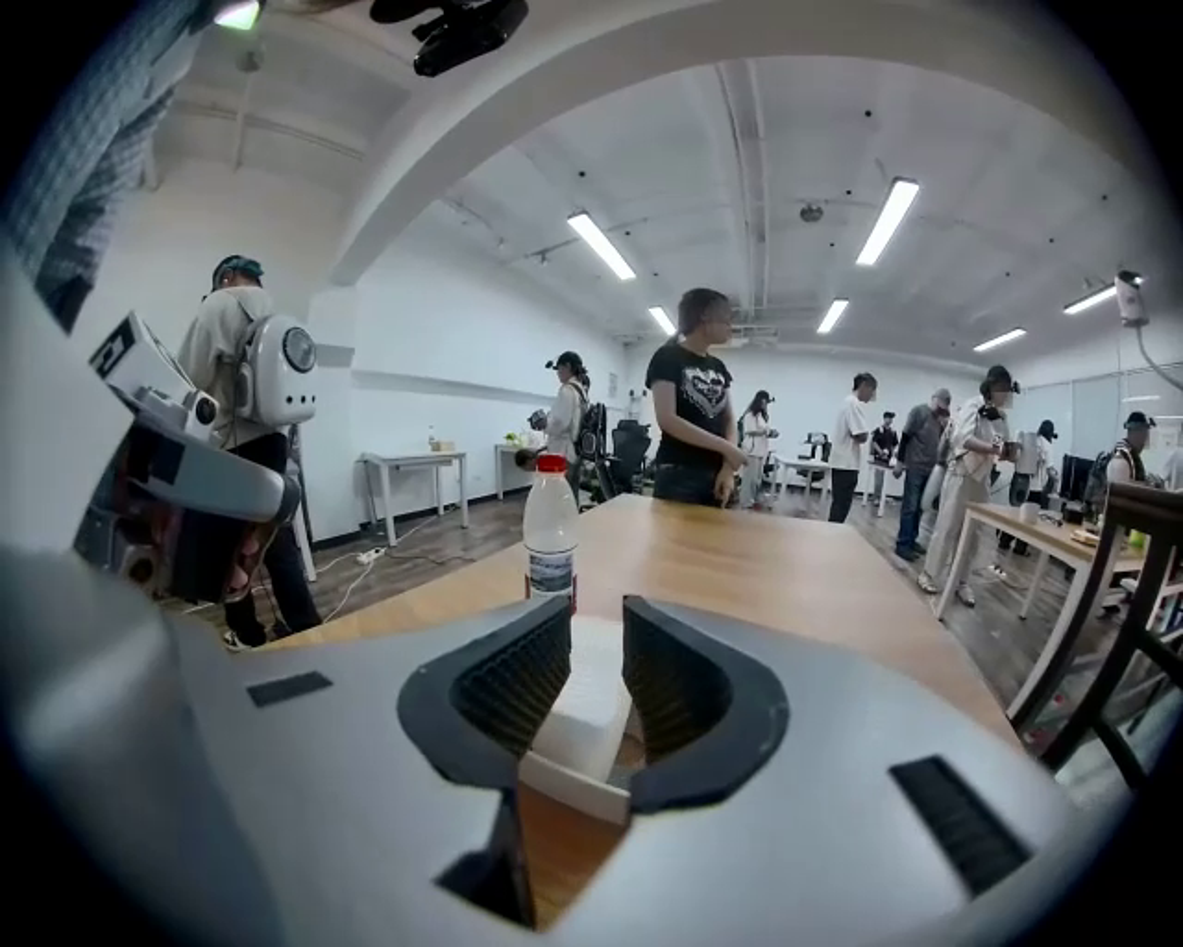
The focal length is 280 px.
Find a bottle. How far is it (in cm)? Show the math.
Location: (551, 515)
Edge pixels: (523, 531), (575, 532)
Span in pixels = √((575 - 523)² + (532 - 531)²) = 52 px
Physical span ≈ 5.6 cm
Distance from the camera = focal length · physical span / span in pixels = 280 · 5.6 / 52 = 30.2 cm
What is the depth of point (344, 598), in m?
1.225
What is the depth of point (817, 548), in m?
0.542
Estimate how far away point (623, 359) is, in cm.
548.6
